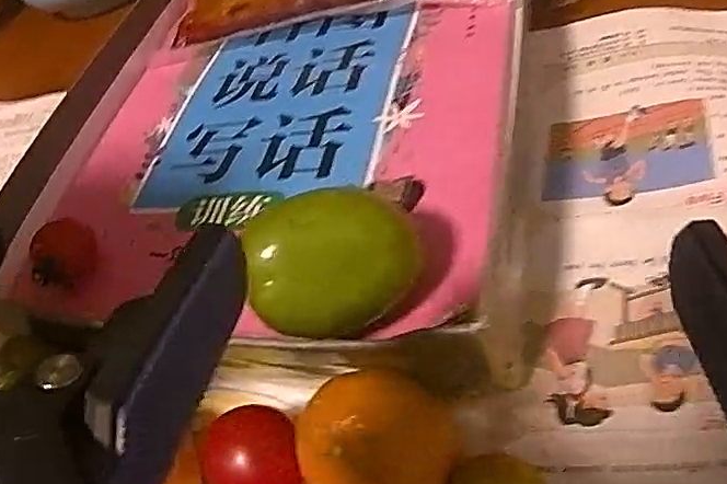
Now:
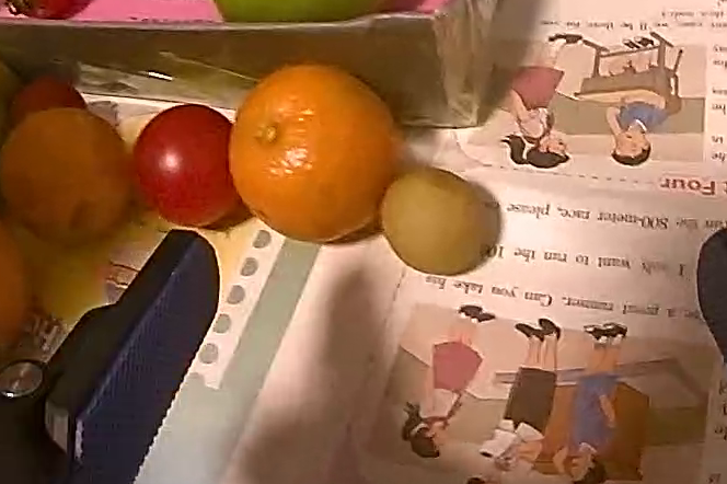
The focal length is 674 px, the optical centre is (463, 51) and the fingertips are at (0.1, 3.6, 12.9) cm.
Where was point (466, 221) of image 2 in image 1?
out of view
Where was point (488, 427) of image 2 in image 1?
out of view
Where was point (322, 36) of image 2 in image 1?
[367, 349]
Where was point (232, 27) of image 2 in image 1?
[279, 342]
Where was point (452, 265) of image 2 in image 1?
out of view
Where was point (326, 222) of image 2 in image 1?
out of view
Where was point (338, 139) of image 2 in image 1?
[400, 450]
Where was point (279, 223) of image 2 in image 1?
out of view
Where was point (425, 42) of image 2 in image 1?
[468, 346]
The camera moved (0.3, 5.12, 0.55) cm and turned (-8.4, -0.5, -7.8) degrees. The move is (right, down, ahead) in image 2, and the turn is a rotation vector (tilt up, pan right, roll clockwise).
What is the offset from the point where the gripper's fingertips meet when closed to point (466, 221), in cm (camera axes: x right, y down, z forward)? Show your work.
In image 1: out of view, so can't triangulate
Depth ≈ 14.4 cm
Right of the camera = (x − centre x) × depth ÷ focal length = (466 − 463) × 14.4 ÷ 674 = 0.1 cm
Down from the camera = (y − centre y) × depth ÷ focal length = (221 − 51) × 14.4 ÷ 674 = 3.6 cm
From the fingertips = (right, down, depth) − fingertips = (0.1, 3.6, 14.4) − (0.1, 3.6, 12.9) = (0.0, 0.0, 1.5) cm
Between the fingers? maybe
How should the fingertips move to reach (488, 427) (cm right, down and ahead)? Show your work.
In image 1: out of view, so can't triangulate
Depth ≈ 12.2 cm
Right of the camera ≈ 0.5 cm
Down from the camera ≈ 7.7 cm
From the fingertips = (right, down, depth) − fingertips = (0.5, 7.7, 12.2) − (0.1, 3.6, 12.9) = (0.4, 4.1, -0.7) cm
Between the fingers? no
